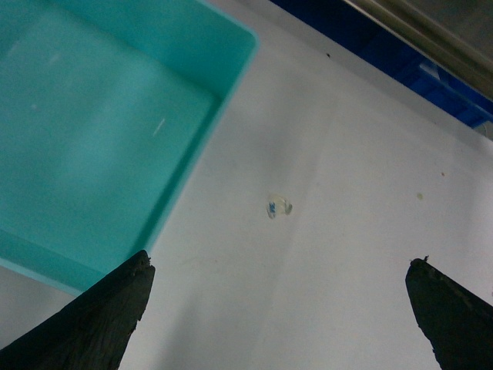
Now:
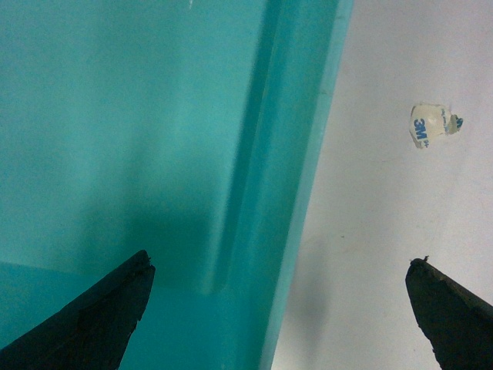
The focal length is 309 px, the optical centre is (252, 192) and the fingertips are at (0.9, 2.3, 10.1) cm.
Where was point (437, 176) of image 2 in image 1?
[278, 237]
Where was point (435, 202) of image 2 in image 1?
[277, 253]
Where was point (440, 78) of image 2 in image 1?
[284, 183]
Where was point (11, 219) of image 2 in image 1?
out of view
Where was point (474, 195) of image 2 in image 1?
[299, 254]
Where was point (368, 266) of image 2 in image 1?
[230, 286]
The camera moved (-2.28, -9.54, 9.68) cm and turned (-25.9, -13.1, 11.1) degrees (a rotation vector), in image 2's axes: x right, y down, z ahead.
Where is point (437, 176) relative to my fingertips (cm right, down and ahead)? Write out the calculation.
Match in image 1: (278, 237)
Lens distortion: small
With the camera's turn undone = (278, 237) rotated by (25.9, 13.1, -11.1) degrees = (350, 79)
Shift in y = 79 - 176 = -97 px
Pixels from centre = 79 - 192 = -113 px
Depth = (focal length × move down - pixels from centre × move ahead) / shift = (309 × (-9.54) - (-113) × 9.68) / (-97) = (-2947.86 - (-1093.84)) / (-97) = -1854.02 / (-97) = 19.1 cm
Right of the camera = (x - centre x) × depth / focal length = (437 - 252) × 19.1 / 309 = 11.4 cm
Down from the camera = (y - centre y) × depth / focal length = (176 - 192) × 19.1 / 309 = -1.0 cm
Offset = (right, down, depth) - fingertips = (11.4, -1.0, 19.1) - (0.9, 2.3, 10.1) = (10.5, -3.3, 9.0) cm
Between the fingers? no
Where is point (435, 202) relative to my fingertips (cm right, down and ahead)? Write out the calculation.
Match in image 1: (277, 253)
Lens distortion: small
With the camera's turn undone = (277, 253) rotated by (25.9, 13.1, -11.1) degrees = (351, 97)
Shift in y = 97 - 202 = -105 px
Pixels from centre = 97 - 192 = -95 px
Depth = (focal length × move down - pixels from centre × move ahead) / shift = (309 × (-9.54) - (-95) × 9.68) / (-105) = (-2947.86 - (-919.6)) / (-105) = -2028.26 / (-105) = 19.3 cm
Right of the camera = (x - centre x) × depth / focal length = (435 - 252) × 19.3 / 309 = 11.4 cm
Down from the camera = (y - centre y) × depth / focal length = (202 - 192) × 19.3 / 309 = 0.6 cm
Offset = (right, down, depth) - fingertips = (11.4, 0.6, 19.3) - (0.9, 2.3, 10.1) = (10.5, -1.7, 9.2) cm
Between the fingers? no
